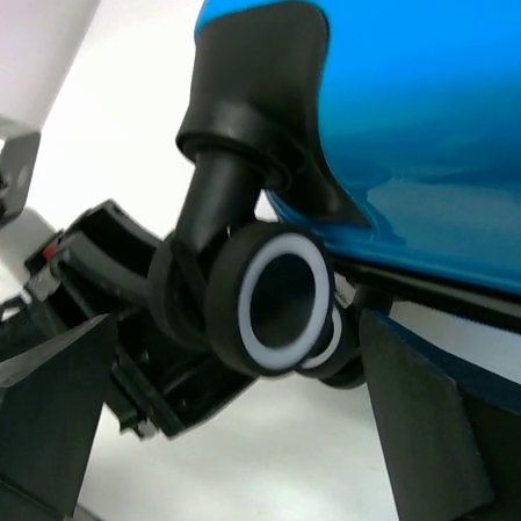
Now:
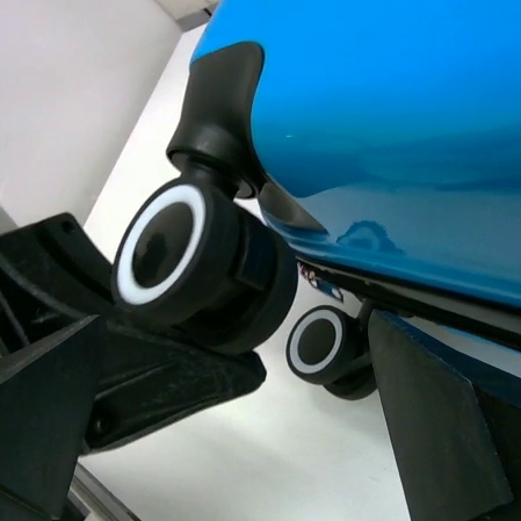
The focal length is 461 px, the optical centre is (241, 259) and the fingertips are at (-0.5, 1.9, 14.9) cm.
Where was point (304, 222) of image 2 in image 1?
[341, 217]
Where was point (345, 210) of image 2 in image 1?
[407, 207]
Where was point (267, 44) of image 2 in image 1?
[328, 6]
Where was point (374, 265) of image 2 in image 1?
[408, 262]
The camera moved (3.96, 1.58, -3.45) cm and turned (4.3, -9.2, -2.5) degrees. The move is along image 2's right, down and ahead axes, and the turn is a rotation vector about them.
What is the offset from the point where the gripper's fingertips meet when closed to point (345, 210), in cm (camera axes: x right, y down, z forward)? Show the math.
In image 1: (407, 207)
Lens distortion: small
Without the rotation = (407, 207) rotated by (-4.3, 9.2, 2.5) degrees = (497, 249)
Shift in x = 497 - 345 = 152 px
Pixels from centre = 497 - 241 = 256 px
Depth = (focal length · move right - pixels from centre · move ahead) / shift = (461 · 3.96 - 256 · (-3.45)) / 152 = (1825.56 - (-883.2)) / 152 = 2708.76 / 152 = 17.8 cm
Right of the camera = (x - centre x) · depth / focal length = (345 - 241) · 17.8 / 461 = 4.0 cm
Down from the camera = (y - centre y) · depth / focal length = (210 - 259) · 17.8 / 461 = -1.9 cm
Offset = (right, down, depth) - fingertips = (4.0, -1.9, 17.8) - (-0.5, 1.9, 14.9) = (4.5, -3.8, 2.9) cm
Between the fingers? no
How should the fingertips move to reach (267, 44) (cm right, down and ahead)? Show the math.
In image 1: (328, 6)
Lens distortion: small
Without the rotation = (328, 6) rotated by (-4.3, 9.2, 2.5) degrees = (413, 45)
Shift in x = 413 - 267 = 146 px
Pixels from centre = 413 - 241 = 172 px
Depth = (focal length · move right - pixels from centre · move ahead) / shift = (461 · 3.96 - 172 · (-3.45)) / 146 = (1825.56 - (-593.4)) / 146 = 2418.96 / 146 = 16.6 cm
Right of the camera = (x - centre x) · depth / focal length = (267 - 241) · 16.6 / 461 = 0.9 cm
Down from the camera = (y - centre y) · depth / focal length = (44 - 259) · 16.6 / 461 = -7.7 cm
Offset = (right, down, depth) - fingertips = (0.9, -7.7, 16.6) - (-0.5, 1.9, 14.9) = (1.4, -9.6, 1.7) cm
Between the fingers? no
